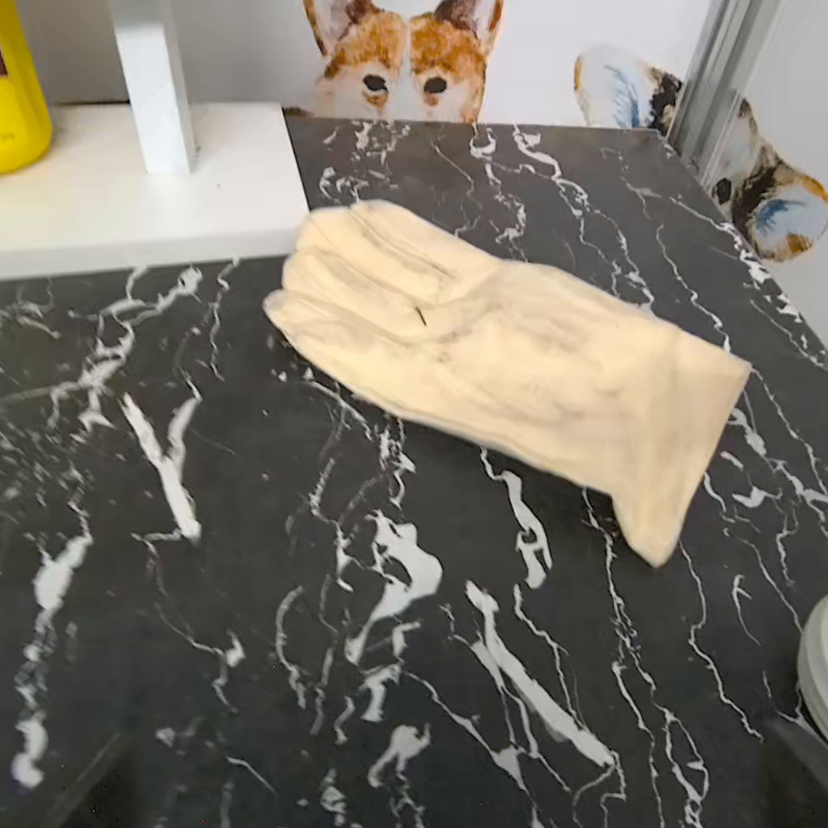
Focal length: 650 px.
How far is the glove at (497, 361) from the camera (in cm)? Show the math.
Physical size ≈ 23.4 cm
Edges: (289, 257), (707, 466)
Size in pixels = √((707 - 289)² + (466 - 257)²) = 467 px
Distance = focal length × physical size / size in pixels = 650 × 23.4 / 467 = 32.6 cm
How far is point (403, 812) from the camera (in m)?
0.197
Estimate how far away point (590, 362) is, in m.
0.331
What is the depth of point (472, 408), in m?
0.301
